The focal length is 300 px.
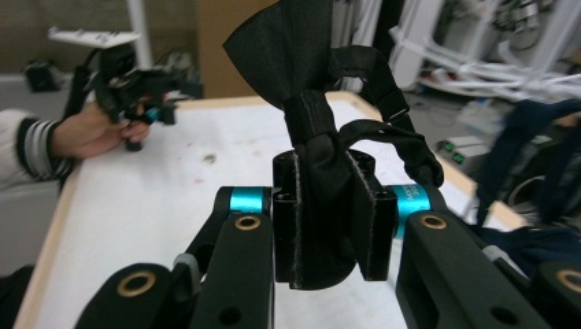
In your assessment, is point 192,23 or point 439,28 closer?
point 192,23

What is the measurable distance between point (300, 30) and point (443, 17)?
3.171 metres

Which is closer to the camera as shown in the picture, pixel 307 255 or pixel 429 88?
pixel 307 255

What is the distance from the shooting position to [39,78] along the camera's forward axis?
2.119m

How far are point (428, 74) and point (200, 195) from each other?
110.51 inches

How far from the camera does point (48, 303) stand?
25.2cm

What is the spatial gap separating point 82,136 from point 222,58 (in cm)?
161.5

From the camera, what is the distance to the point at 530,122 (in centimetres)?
16.9

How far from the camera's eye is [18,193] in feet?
4.216

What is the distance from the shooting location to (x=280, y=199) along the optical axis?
0.080 m

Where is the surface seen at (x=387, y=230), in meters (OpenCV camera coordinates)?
(0.025, 0.018, 0.078)

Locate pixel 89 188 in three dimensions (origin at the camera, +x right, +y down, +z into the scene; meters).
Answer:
(-0.253, 0.031, 0.373)

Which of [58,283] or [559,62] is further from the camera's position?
[559,62]

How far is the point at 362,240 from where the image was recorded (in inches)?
3.33

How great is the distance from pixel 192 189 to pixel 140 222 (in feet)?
0.247

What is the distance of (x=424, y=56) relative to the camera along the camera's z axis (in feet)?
8.269

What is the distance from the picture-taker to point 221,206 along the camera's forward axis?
83 millimetres
